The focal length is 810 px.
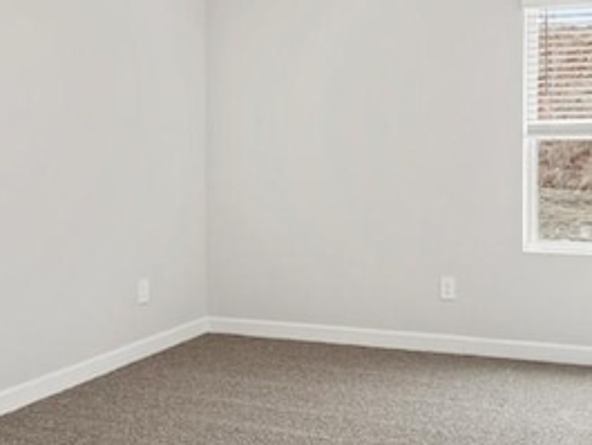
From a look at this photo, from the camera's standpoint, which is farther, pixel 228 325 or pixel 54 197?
pixel 228 325

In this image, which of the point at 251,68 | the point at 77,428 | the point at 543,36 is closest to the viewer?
the point at 77,428

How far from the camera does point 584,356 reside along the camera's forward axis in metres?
4.18

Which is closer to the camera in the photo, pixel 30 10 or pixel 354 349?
pixel 30 10

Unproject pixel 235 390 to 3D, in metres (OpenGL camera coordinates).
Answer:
(-0.26, -0.77, -3.94)

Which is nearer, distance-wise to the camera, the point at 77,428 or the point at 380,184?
the point at 77,428

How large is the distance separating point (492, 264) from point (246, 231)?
1527 millimetres

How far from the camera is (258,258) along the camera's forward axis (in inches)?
198

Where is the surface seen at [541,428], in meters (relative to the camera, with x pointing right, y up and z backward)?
(1.01, -0.84, -3.29)

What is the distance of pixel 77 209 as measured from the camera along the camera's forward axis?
412 cm

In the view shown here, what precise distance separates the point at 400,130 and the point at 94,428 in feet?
7.19

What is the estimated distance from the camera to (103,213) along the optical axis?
4.30 meters

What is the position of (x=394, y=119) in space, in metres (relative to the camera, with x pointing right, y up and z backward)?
(0.56, 0.58, -4.55)

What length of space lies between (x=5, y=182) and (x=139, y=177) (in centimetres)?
94

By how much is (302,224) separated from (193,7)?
4.77 feet

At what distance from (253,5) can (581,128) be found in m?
2.09

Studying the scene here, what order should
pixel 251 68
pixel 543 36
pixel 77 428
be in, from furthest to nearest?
pixel 251 68, pixel 543 36, pixel 77 428

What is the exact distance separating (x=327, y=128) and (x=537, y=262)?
4.70 ft

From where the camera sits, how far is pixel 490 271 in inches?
173

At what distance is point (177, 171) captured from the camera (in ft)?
16.0

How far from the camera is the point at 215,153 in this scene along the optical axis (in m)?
5.09

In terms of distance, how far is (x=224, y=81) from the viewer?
504 centimetres

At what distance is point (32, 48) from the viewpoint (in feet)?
12.4
